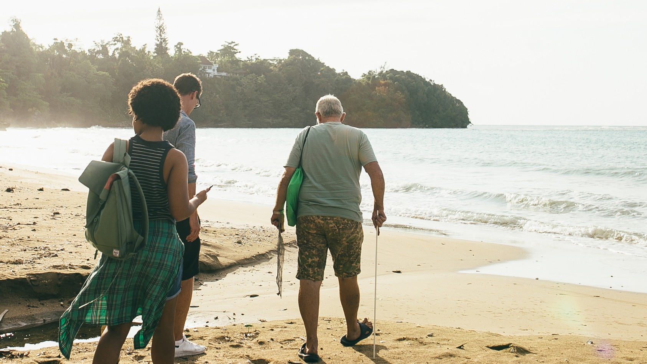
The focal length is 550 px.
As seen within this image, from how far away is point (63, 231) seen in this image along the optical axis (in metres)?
6.03

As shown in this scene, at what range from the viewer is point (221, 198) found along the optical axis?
516 inches

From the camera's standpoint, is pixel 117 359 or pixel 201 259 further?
pixel 201 259

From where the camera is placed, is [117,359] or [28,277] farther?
[28,277]

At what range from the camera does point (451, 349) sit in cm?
362

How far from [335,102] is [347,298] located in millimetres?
1319

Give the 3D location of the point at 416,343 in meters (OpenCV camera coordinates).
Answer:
(0.63, 1.10, 3.76)

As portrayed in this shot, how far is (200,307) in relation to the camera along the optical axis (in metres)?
4.50

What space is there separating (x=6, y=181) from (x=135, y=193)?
10165mm

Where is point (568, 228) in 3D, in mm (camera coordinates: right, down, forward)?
(4408, 836, 9898)

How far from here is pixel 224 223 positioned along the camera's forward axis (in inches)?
339

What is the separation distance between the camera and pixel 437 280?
592 centimetres

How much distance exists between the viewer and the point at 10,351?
3.36m

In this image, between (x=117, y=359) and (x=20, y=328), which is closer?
(x=117, y=359)

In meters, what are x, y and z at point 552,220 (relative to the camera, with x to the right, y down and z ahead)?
(4.51, 0.76, 10.82)

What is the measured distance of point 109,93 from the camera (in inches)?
3145

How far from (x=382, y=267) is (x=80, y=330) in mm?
3486

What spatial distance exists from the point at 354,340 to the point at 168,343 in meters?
1.47

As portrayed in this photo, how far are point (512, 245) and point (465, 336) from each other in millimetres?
4849

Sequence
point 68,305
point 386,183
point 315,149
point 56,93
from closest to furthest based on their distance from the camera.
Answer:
point 315,149 < point 68,305 < point 386,183 < point 56,93

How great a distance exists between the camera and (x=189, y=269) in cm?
325

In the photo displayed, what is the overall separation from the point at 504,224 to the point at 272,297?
689cm

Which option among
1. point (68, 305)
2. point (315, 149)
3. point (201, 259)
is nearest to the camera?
point (315, 149)
